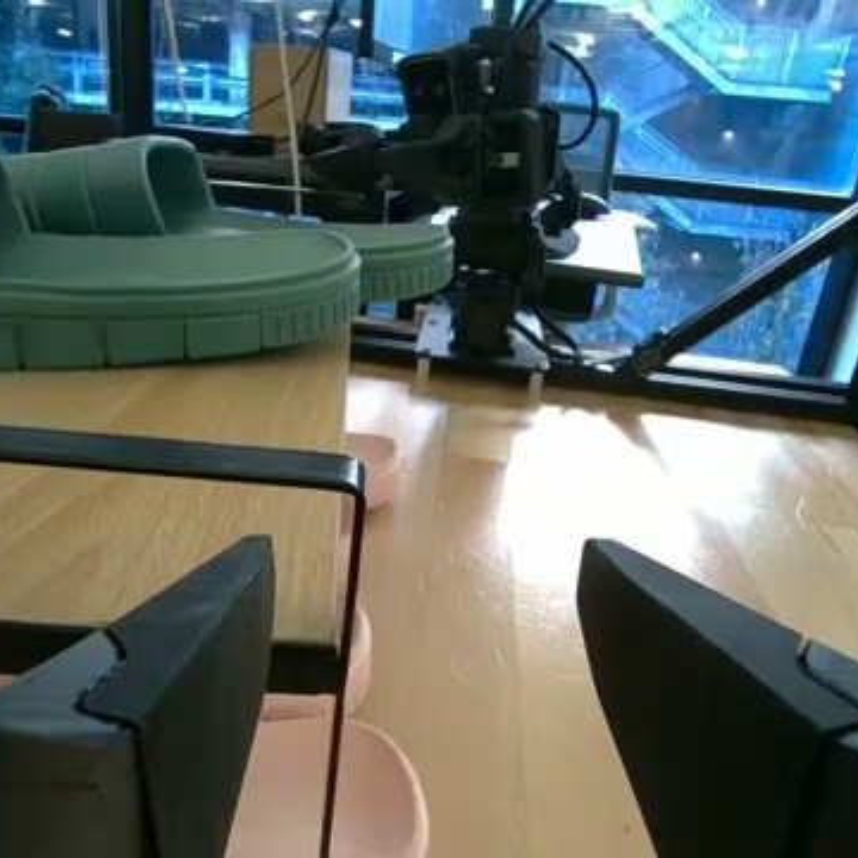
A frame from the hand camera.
**Question:** How should the TCP move, along its own three axes, to reach the pink slide at (380, 809)?
**Answer:** 0 centimeters left, then 17 centimeters down, then 12 centimeters forward

